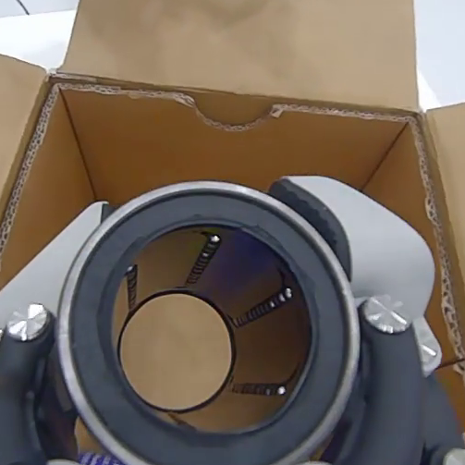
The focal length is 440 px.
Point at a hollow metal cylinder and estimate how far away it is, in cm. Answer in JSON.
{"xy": [206, 206], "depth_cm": 8.5}
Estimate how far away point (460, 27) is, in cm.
168.4
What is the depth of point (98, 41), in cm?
28.4
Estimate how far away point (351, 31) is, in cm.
29.1
